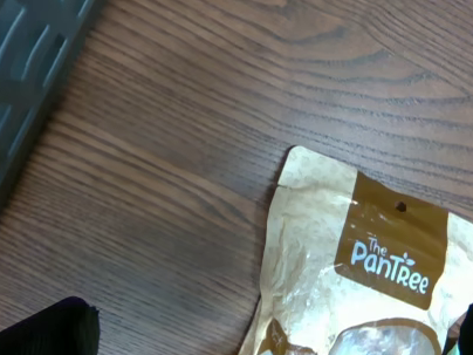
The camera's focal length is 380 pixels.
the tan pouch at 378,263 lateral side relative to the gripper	right
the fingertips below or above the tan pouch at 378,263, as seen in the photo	below
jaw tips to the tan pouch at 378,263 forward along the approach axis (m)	0.104
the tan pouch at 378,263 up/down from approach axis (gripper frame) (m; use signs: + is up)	-0.062
